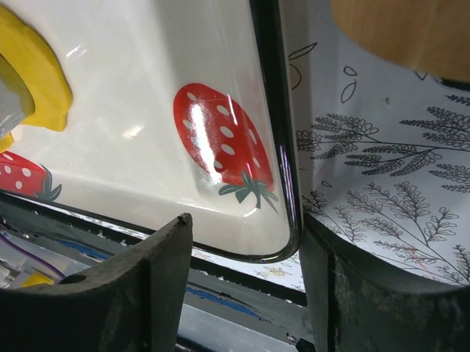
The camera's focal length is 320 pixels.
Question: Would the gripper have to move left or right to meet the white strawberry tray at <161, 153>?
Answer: left

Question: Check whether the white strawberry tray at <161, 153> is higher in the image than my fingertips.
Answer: yes

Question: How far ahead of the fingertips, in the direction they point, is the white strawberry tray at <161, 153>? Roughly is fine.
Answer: 2 centimetres

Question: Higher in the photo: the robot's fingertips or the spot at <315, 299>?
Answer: the robot's fingertips

